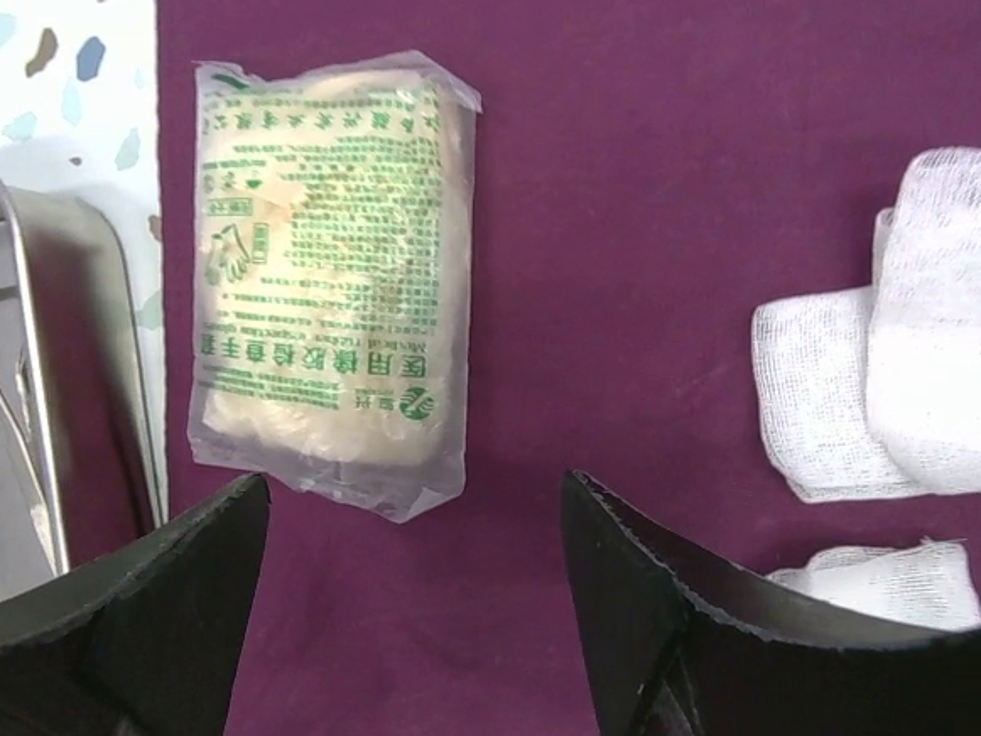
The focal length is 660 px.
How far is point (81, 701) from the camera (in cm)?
7.1
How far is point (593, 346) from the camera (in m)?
0.176
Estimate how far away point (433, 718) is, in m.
0.196
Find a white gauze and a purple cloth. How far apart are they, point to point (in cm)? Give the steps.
White gauze: pixel (926, 316), depth ≈ 14.2 cm
Purple cloth: pixel (701, 130), depth ≈ 16.4 cm
Offset across the image ≈ 6.3 cm
Depth offset = 16.4 - 14.2 = 2.2 cm
Distance = sqrt(offset across the image^2 + depth offset^2) = sqrt(6.3^2 + 2.2^2) = 6.7 cm
